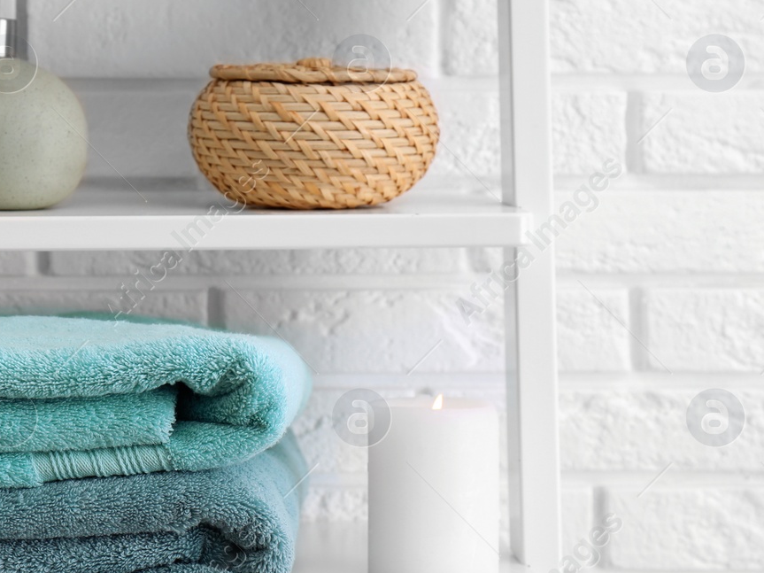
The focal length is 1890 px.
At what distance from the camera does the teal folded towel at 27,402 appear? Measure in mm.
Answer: 1160 mm
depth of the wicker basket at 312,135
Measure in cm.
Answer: 118.4 cm
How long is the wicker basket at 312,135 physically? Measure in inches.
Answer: 6.2 in
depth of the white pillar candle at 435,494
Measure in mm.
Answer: 1200 mm
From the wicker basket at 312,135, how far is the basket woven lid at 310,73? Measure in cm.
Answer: 4.1 cm
